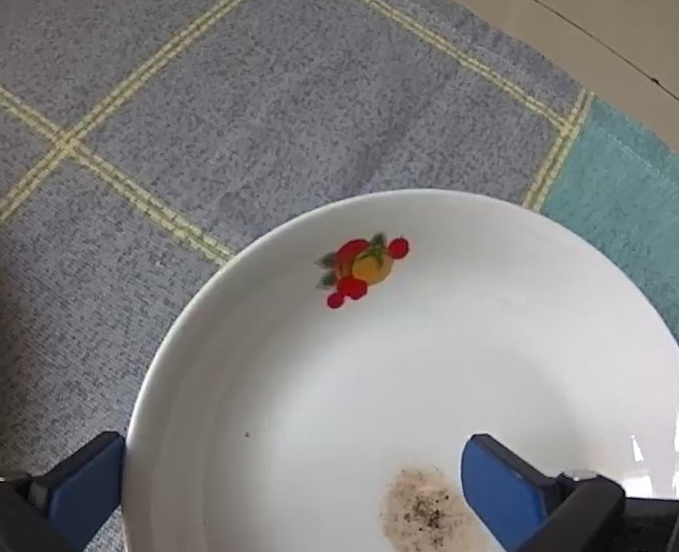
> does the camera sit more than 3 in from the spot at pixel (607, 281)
Yep.
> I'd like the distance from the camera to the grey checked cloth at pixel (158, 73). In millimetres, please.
230 mm.
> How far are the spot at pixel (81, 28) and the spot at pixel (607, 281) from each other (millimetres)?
230 mm.
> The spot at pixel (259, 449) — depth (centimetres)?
16.2 cm.
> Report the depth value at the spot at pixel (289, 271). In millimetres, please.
172 mm.
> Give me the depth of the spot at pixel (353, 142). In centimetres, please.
22.9 cm.
